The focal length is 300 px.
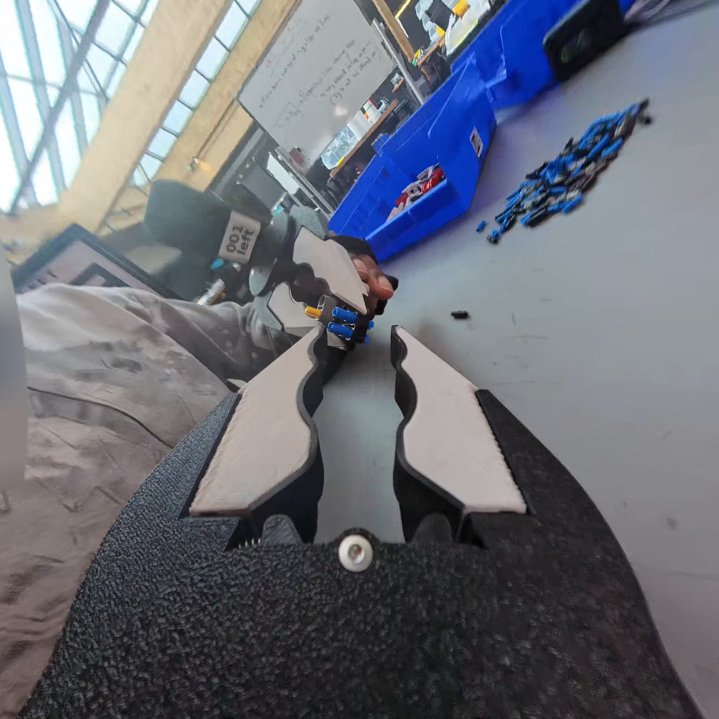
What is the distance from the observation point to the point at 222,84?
4625 millimetres

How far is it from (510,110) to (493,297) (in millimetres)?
463

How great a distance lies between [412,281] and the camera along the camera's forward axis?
0.38 m

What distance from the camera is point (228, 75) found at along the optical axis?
4.56m

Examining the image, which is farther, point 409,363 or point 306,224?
point 306,224

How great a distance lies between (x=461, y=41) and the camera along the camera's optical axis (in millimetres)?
2179

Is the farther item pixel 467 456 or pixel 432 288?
pixel 432 288

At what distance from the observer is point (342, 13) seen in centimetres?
179.0

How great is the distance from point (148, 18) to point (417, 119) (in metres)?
6.05

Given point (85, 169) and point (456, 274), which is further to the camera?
point (85, 169)

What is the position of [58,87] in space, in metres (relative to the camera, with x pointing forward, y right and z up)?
(3.967, -3.962, 3.578)

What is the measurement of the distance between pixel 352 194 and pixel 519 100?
300 millimetres

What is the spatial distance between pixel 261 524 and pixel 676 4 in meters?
0.61

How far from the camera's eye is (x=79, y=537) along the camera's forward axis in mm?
194

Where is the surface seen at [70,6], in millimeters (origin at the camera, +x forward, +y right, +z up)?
(3645, -3495, 4269)

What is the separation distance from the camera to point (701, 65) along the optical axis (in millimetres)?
242

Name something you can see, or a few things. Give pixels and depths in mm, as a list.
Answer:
- assembly (342, 325): 161 mm

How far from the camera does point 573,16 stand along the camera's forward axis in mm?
369
